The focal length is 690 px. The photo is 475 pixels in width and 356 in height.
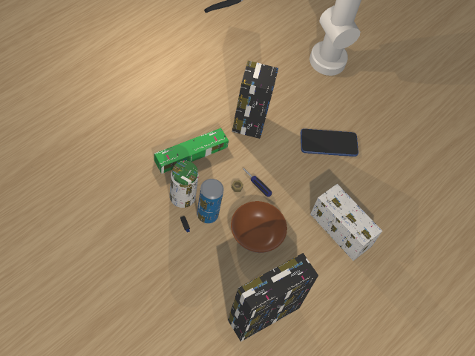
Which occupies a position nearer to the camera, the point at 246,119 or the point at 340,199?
the point at 340,199

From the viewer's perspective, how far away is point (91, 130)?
176.2 cm

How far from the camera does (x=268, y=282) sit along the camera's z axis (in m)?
1.39

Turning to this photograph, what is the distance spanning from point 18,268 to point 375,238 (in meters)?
0.82

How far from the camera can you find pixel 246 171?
1.74 m

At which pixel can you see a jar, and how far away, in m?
(183, 184), 1.580 m

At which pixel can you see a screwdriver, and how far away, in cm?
(260, 185), 171.9 cm

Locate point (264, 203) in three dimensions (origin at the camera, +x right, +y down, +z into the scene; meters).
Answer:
(0.066, 0.062, 1.671)

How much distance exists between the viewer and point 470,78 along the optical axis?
2.00 m

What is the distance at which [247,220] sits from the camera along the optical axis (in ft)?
5.51

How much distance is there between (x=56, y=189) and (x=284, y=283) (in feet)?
2.05

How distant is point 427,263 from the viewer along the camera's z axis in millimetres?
1684

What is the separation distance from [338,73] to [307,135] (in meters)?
0.24

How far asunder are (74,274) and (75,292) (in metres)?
0.04

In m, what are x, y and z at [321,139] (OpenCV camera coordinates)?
(0.222, -0.103, 1.821)

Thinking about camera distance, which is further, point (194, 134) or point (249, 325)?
point (194, 134)

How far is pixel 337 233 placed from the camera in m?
1.66

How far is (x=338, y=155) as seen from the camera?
180.9 centimetres

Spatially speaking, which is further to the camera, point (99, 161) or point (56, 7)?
point (56, 7)
